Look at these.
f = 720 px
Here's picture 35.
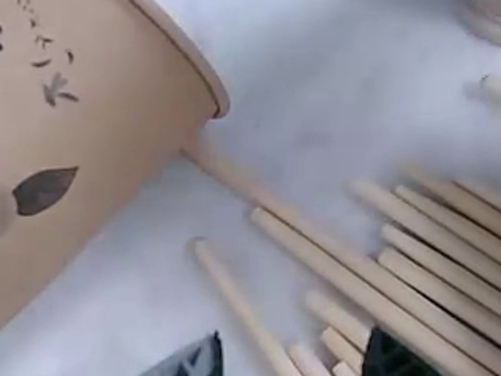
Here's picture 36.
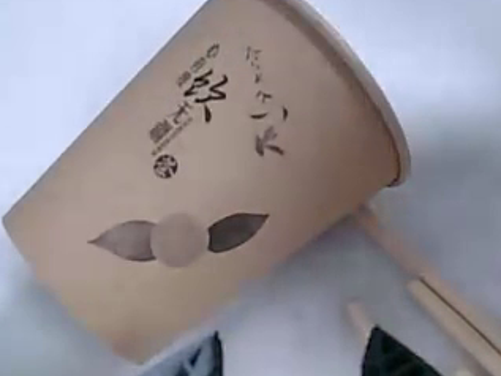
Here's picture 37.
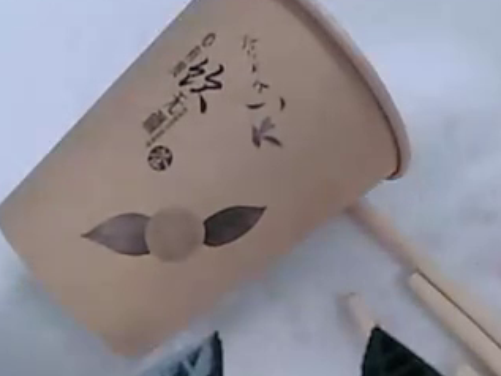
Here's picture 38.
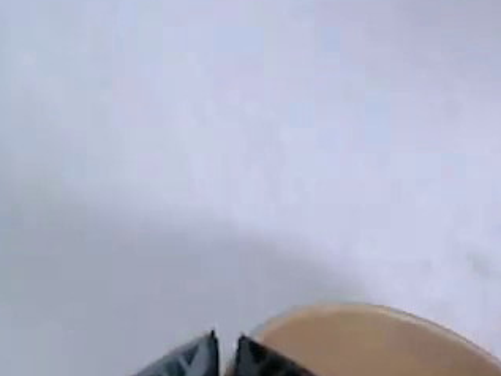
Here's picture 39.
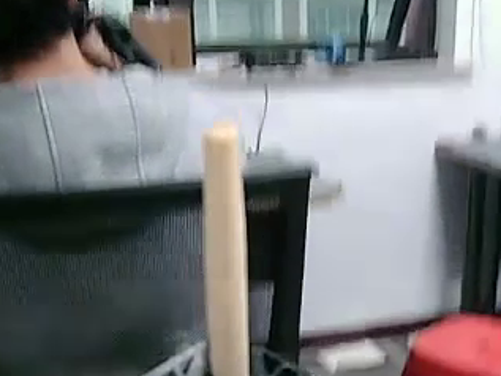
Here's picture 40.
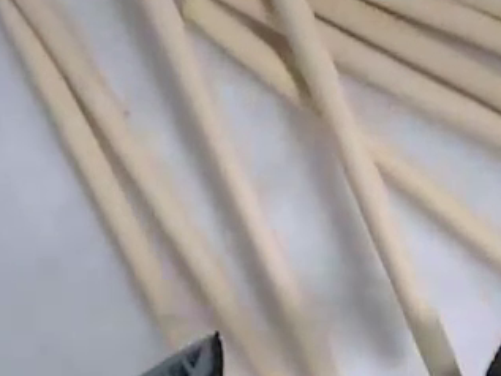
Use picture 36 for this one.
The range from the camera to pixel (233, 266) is 15.3 cm.
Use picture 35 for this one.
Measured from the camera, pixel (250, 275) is 16.9 cm away.
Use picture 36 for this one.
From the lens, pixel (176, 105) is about 14.8 cm away.
